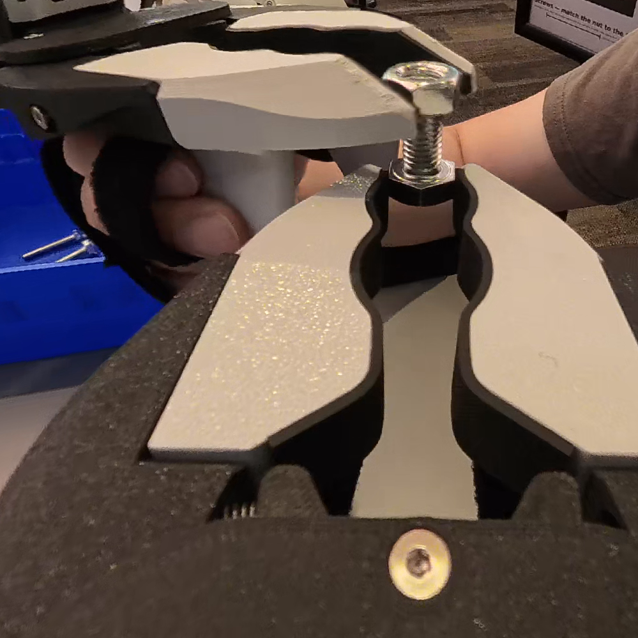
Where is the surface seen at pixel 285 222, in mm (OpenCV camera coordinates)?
(-6, -20, 105)

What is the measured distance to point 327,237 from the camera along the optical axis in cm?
10.0

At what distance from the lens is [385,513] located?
33.5 cm

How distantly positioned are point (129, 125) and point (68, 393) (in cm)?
32.8

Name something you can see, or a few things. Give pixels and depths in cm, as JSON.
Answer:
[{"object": "nut", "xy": [421, 174], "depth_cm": 11.8}]

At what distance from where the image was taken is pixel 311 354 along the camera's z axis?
8.0 centimetres

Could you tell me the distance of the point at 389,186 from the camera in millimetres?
121

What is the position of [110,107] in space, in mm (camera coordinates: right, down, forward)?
(-46, -49, 122)

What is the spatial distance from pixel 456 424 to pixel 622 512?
2.8 centimetres

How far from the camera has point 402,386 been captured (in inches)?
15.08

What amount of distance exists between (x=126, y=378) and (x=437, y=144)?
0.08 m

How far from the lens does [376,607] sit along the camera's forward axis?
5.3 centimetres

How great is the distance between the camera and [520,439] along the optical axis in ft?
0.22

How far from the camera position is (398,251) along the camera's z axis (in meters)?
0.43

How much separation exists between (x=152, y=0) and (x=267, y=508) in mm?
800
